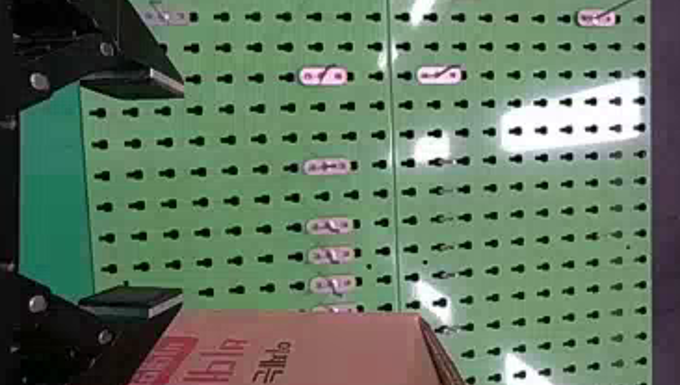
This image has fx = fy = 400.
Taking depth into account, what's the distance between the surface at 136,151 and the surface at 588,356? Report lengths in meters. 0.885
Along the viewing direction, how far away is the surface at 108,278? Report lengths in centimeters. 66.6
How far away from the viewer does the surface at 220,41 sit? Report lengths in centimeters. 65.4
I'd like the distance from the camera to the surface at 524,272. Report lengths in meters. 0.719
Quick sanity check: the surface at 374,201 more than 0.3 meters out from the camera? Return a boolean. true
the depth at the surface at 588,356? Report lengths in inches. 29.0
